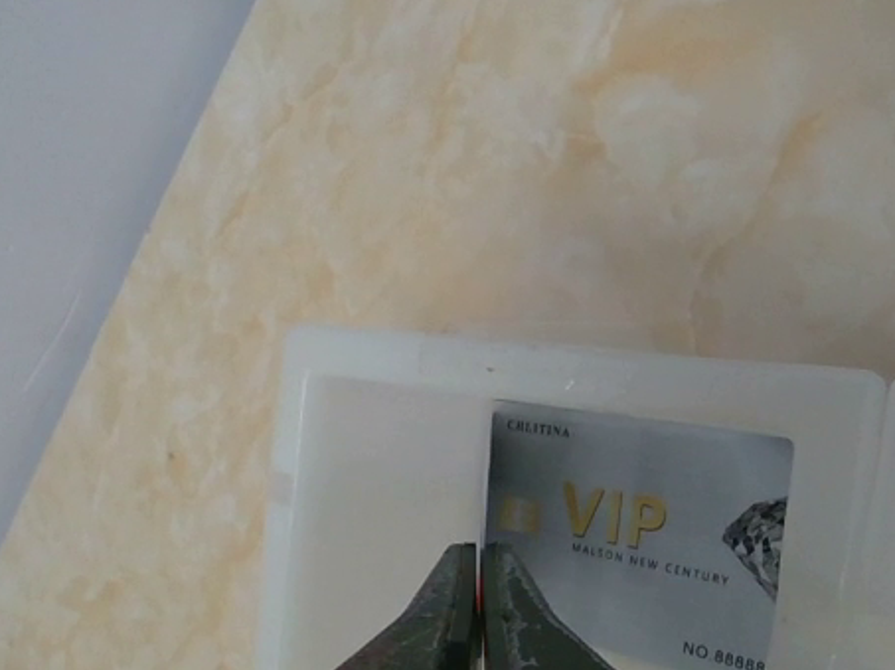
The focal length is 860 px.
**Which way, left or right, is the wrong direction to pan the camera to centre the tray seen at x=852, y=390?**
Left.

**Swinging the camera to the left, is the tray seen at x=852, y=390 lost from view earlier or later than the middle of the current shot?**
Earlier.

